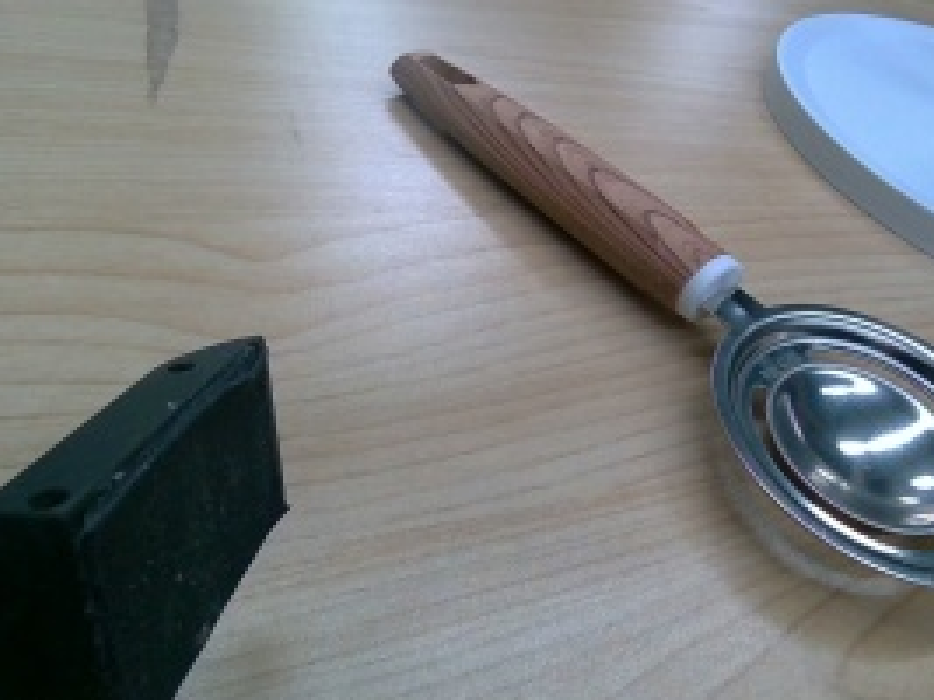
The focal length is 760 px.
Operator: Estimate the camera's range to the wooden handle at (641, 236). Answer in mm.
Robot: roughly 178mm
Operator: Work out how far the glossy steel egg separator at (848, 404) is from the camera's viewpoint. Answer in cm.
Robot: roughly 16cm
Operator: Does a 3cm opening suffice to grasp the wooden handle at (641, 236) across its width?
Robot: yes
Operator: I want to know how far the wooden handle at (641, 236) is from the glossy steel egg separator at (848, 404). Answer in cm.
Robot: roughly 6cm
